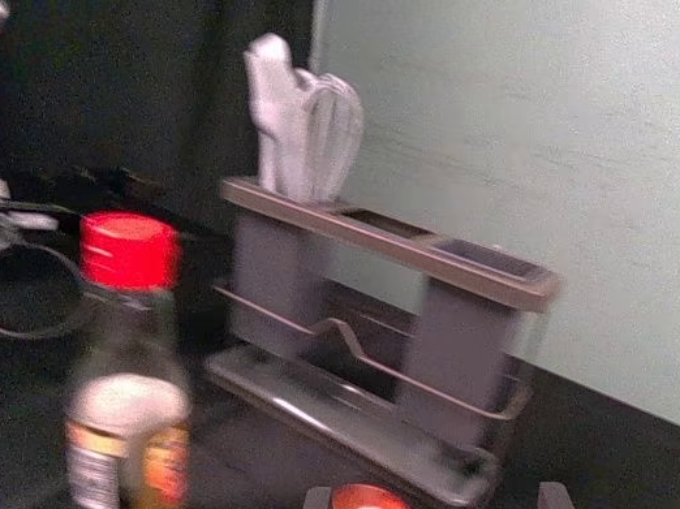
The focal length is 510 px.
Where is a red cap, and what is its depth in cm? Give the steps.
Pixel: (130, 250)
Endpoints: (129, 214), (129, 289)
Size in the image = 289 - 214 = 75 px
Actual size ≈ 3.1 cm
Depth = focal length × actual size / size in the image = 510 × 3.1 / 75 = 21.1 cm
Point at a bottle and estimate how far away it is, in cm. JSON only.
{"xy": [128, 409], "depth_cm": 21.7}
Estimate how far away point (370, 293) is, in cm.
101.6
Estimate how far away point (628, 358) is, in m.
0.81
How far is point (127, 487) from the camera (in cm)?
23.3
